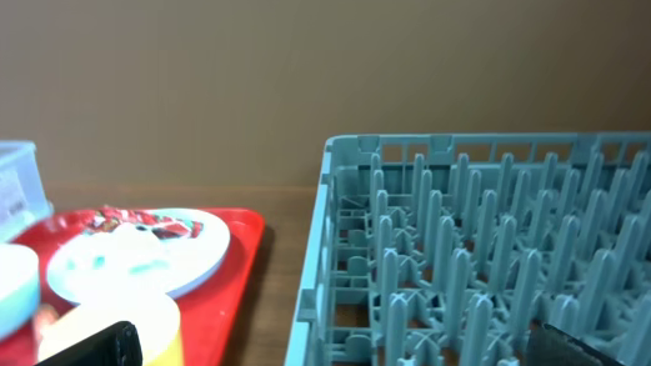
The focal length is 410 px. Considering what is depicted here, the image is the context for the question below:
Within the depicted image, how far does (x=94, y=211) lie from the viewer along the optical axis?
0.55 metres

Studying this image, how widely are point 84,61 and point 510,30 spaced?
0.60 metres

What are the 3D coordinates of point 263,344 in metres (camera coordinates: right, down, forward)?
(-0.053, 0.138, 0.342)

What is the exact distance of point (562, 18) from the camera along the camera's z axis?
517 millimetres

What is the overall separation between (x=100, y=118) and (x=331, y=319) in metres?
0.50

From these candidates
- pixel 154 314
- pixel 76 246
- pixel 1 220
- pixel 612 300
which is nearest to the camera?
pixel 154 314

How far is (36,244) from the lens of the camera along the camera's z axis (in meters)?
0.50

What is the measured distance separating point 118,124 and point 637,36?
738mm

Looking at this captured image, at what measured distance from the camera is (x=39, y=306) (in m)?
0.37

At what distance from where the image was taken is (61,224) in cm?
53.2

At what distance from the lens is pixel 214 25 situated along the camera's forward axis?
22.08 inches

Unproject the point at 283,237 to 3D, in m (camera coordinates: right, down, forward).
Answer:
(-0.052, 0.068, 0.500)

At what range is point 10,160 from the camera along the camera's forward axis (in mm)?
490

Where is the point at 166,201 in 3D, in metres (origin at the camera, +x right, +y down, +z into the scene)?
(-0.235, 0.028, 0.605)

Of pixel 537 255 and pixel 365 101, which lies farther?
pixel 365 101

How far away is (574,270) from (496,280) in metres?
0.10

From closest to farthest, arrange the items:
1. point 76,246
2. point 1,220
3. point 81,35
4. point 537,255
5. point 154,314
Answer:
point 154,314, point 537,255, point 76,246, point 1,220, point 81,35

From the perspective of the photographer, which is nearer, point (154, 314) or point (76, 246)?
point (154, 314)

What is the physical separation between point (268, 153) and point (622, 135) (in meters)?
0.48

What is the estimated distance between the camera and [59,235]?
517 mm

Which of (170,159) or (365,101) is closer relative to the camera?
(365,101)

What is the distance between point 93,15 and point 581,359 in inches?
26.50

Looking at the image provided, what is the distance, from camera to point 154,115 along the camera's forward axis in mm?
619
